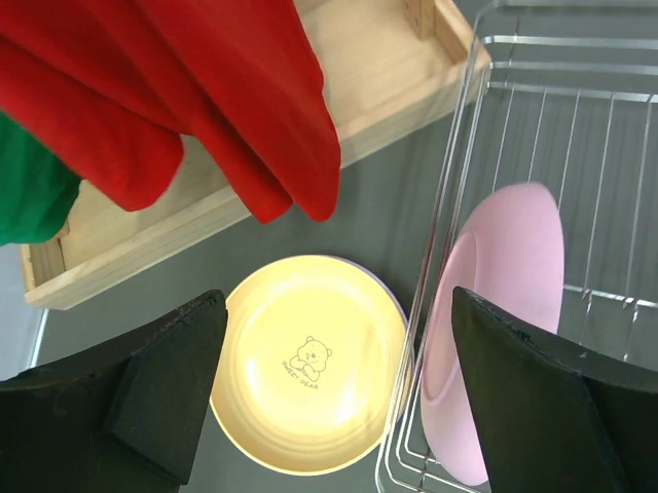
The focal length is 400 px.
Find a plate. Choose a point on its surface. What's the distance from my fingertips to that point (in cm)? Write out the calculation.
Where the fingertips would meet: pixel (336, 299), depth ≈ 14.9 cm
Plate: pixel (312, 351), depth ≈ 39.9 cm
Ahead = object depth - fingertip depth = 39.9 - 14.9 = 25.0 cm
Right of the fingertips ≈ -2.3 cm
Down from the fingertips ≈ 8.5 cm
Distance = √(ahead² + right² + down²) = √(25.0² + (-2.3)² + 8.5²) = 26.5 cm
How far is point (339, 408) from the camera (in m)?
0.377
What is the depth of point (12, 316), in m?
0.522
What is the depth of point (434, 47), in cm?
45.7
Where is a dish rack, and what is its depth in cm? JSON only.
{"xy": [562, 117], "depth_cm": 40.6}
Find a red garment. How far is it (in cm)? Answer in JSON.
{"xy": [106, 79], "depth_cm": 20.6}
